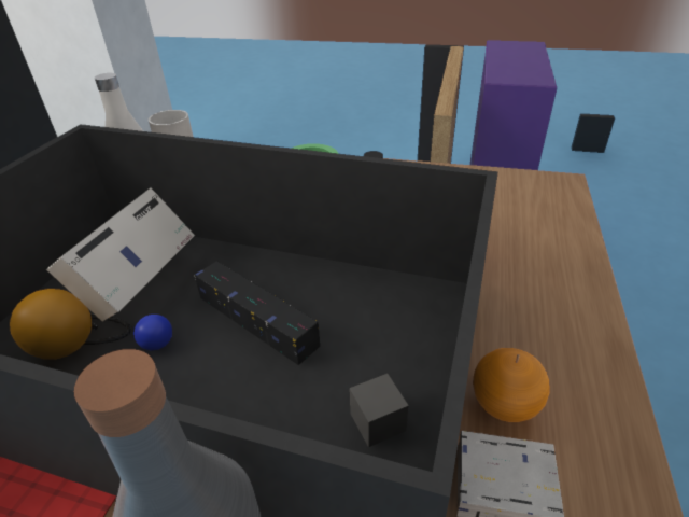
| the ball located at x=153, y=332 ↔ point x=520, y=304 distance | 46 cm |
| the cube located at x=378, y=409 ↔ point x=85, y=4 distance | 154 cm |
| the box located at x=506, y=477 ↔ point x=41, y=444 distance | 41 cm |
